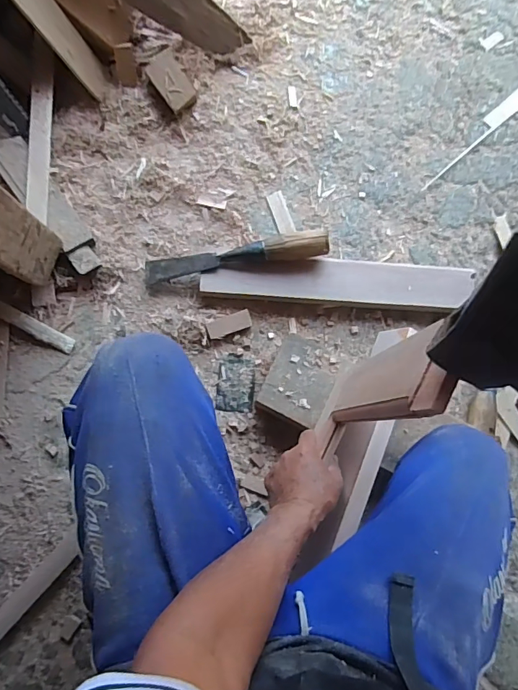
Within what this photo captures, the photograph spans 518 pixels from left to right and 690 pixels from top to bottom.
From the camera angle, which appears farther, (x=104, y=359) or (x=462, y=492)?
(x=462, y=492)

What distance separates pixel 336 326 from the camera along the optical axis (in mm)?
746

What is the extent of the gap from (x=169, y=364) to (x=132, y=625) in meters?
0.245

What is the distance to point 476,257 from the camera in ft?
2.571

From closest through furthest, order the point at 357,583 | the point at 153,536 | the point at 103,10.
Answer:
1. the point at 153,536
2. the point at 357,583
3. the point at 103,10

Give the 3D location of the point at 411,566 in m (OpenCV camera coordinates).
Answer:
(0.158, 0.231, 0.441)

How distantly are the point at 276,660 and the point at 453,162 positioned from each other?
79.4cm

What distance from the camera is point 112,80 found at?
796 mm

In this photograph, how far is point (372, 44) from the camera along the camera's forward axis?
858 millimetres

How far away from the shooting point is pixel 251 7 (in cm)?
84.9

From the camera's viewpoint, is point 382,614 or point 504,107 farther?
point 504,107

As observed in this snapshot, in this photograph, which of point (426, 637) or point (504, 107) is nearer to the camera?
point (426, 637)

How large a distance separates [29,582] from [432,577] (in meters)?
0.559

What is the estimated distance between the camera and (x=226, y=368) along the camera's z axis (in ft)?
2.367

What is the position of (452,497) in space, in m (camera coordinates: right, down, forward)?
(0.216, 0.174, 0.490)

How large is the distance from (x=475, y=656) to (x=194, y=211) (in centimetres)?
70.6

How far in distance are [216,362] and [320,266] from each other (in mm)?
222

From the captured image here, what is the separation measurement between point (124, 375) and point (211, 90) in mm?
574

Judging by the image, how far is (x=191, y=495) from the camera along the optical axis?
0.420 m

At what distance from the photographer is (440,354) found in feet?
0.944

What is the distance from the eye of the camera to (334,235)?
77.7cm

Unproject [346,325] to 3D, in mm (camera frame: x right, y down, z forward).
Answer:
(141, -23, 747)

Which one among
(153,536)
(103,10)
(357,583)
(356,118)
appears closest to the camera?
(153,536)
